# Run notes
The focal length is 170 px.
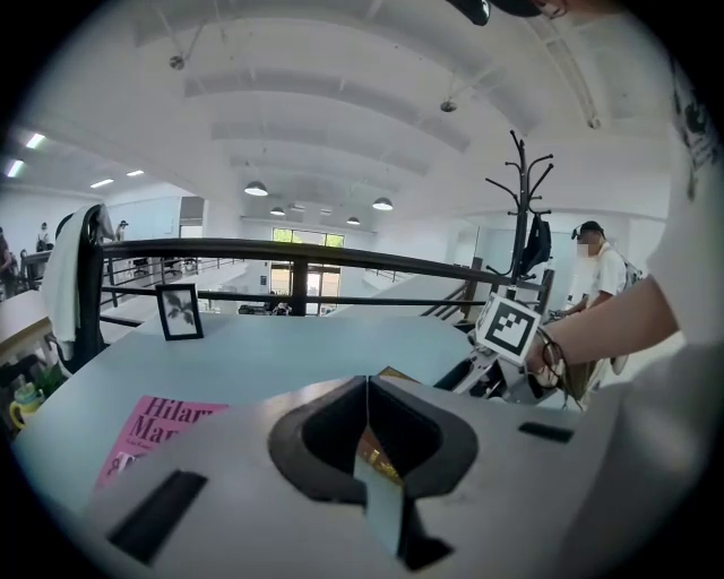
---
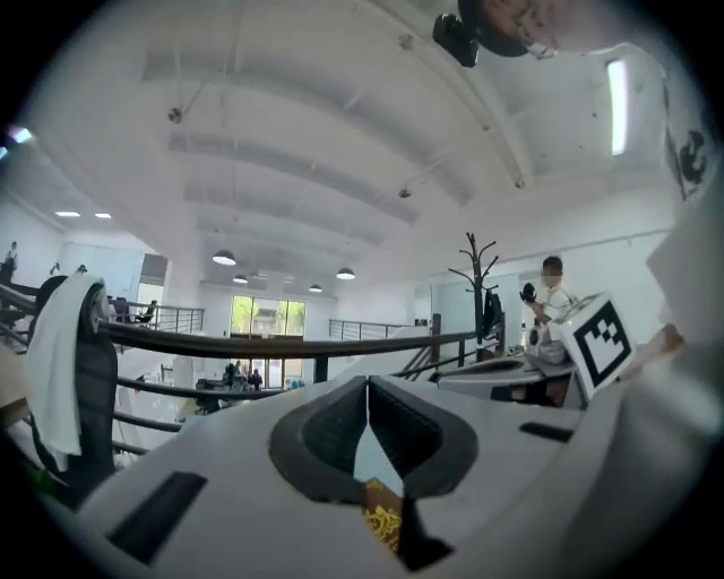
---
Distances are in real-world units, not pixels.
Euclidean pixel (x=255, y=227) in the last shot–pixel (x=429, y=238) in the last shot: 4.69 m.
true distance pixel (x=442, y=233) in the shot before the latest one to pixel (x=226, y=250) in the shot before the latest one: 4.44 m.
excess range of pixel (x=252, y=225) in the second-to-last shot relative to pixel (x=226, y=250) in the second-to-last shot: 5.20 m.
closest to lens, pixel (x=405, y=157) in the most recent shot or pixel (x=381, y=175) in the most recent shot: Pixel (x=405, y=157) in the most recent shot.
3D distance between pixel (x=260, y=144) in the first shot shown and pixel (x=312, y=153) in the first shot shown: 1.32 m.
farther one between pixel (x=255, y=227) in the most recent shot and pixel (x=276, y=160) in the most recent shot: Pixel (x=255, y=227) in the most recent shot.
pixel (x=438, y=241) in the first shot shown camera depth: 4.12 m.
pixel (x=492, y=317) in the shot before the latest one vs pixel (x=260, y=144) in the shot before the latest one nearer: Pixel (x=492, y=317) in the shot before the latest one.
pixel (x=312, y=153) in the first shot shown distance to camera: 3.50 m.
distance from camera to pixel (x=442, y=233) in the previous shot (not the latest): 3.97 m.
